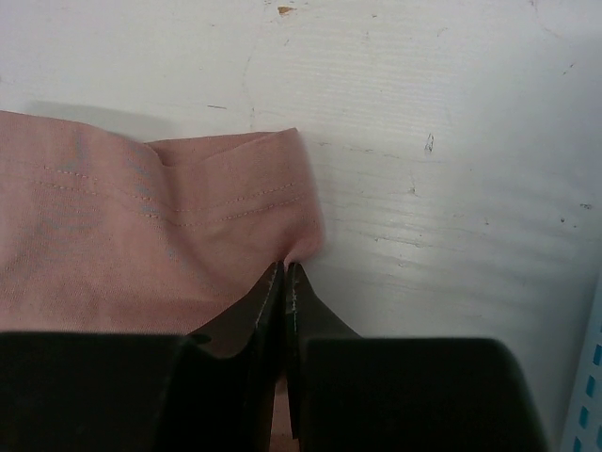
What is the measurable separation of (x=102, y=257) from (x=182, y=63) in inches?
3.54

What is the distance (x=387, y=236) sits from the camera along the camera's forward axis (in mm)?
146

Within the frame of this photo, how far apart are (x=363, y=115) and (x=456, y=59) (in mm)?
41

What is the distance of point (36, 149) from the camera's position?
0.159m

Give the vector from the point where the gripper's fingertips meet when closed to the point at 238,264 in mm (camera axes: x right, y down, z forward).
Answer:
(-20, -3, 4)

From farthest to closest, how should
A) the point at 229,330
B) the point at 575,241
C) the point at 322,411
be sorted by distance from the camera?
the point at 575,241 > the point at 229,330 > the point at 322,411

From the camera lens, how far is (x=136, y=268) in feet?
0.511

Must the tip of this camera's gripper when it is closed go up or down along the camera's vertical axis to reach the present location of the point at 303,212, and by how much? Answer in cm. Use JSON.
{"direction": "up", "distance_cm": 2.4}

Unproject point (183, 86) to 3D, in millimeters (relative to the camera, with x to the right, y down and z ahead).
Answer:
(-49, -61, 154)

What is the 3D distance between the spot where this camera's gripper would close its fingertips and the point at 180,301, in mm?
47

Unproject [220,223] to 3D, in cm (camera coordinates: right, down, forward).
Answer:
(-3.3, -0.3, 15.3)

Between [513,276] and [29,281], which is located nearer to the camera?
[513,276]

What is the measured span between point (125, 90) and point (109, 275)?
3.14 inches

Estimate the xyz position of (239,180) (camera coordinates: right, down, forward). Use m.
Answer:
(-0.025, -0.021, 0.151)

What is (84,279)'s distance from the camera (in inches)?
6.29

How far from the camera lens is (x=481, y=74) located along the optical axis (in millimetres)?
141

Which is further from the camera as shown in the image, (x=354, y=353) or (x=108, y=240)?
(x=108, y=240)

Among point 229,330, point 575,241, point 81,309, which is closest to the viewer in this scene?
point 229,330

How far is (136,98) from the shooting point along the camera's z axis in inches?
6.17

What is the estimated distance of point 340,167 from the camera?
148 millimetres

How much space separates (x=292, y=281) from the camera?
122 mm

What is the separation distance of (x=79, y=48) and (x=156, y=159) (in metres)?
0.061

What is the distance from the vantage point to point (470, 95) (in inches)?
5.58

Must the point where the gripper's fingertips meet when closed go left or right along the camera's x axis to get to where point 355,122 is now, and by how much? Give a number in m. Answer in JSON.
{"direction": "right", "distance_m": 0.028}

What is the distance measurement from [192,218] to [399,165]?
0.088 m

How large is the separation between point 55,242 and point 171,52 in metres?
0.097

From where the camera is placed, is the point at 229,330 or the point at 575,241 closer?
the point at 229,330
